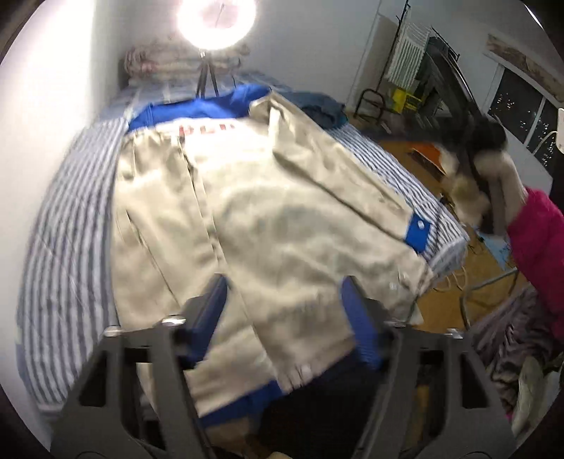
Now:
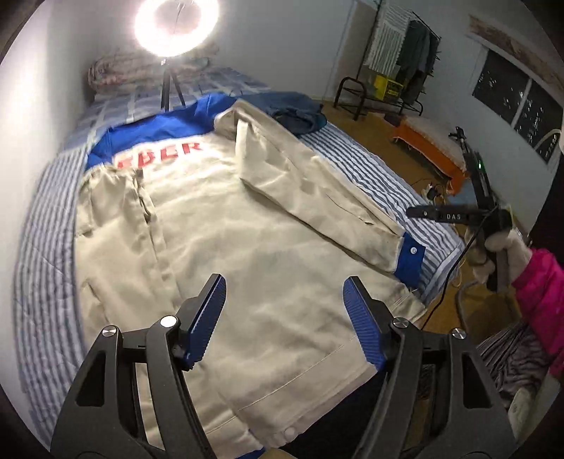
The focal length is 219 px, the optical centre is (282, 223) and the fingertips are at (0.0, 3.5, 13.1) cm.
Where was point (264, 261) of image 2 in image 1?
[291, 212]
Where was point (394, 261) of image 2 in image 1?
[404, 231]
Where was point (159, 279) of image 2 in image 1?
[198, 215]
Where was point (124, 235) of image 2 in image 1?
[166, 181]
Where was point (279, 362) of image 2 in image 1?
[300, 293]
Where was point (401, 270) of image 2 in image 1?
[410, 238]
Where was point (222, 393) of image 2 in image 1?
[246, 312]
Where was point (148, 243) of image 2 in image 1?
[190, 188]
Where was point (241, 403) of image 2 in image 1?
[262, 326]
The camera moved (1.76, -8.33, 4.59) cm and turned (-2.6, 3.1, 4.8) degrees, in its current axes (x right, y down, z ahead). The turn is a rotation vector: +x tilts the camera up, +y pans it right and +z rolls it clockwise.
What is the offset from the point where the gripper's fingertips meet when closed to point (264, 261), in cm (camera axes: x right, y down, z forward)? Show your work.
Same point in image 1: (291, 212)
Lens distortion: small
Corrected for the turn = (291, 212) rotated by (2.6, -3.1, -4.8) degrees = (278, 202)
Parallax in y = 202 - 261 = -59 px
Pixels from centre = 202 - 223 = -21 px
Depth = (focal length × move down - pixels from centre × move ahead) / parallax = (219 × (-8.33) - (-21) × 4.59) / (-59) = (-1824.27 - (-96.39)) / (-59) = -1727.88 / (-59) = 29.3 cm
Right of the camera = (x - centre x) × depth / focal length = (264 - 282) × 29.3 / 219 = -2.4 cm
Down from the camera = (y - centre y) × depth / focal length = (261 - 223) × 29.3 / 219 = 5.1 cm
From the fingertips = (right, down, depth) - fingertips = (-2.4, 5.1, 29.3) - (0.0, 3.5, 13.1) = (-2.4, 1.6, 16.2) cm
Between the fingers? no
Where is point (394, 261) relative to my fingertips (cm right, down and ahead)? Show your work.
Same point in image 1: (404, 231)
Lens distortion: too large to triangulate
Estimated depth ≈ 32.3 cm
Right of the camera ≈ 18.5 cm
Down from the camera ≈ 6.3 cm
From the fingertips = (right, down, depth) - fingertips = (18.5, 6.3, 32.3) - (0.0, 3.5, 13.1) = (18.5, 2.8, 19.2) cm
Between the fingers? no
